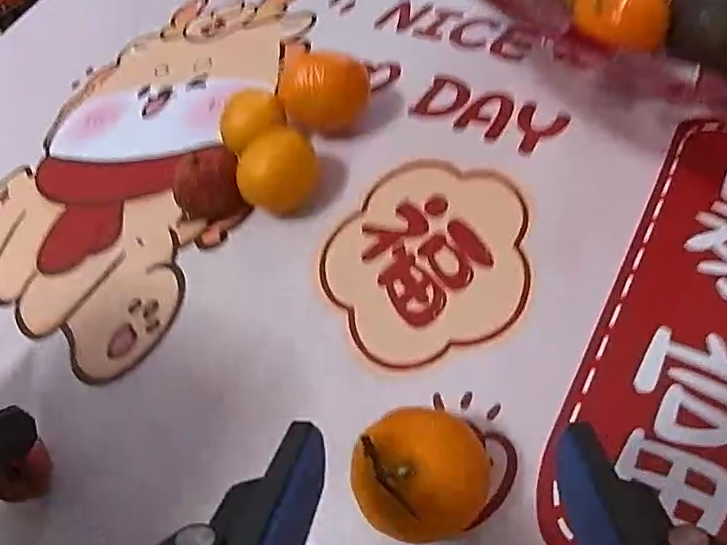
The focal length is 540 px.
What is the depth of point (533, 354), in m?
0.183
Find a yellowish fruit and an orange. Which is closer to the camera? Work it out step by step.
Yellowish fruit: at (252, 112), depth ~ 21.8 cm
Orange: at (420, 468), depth ~ 13.6 cm
Depths: 13.6 < 21.8
Answer: orange
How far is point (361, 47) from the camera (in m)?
0.273
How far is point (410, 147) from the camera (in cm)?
23.2
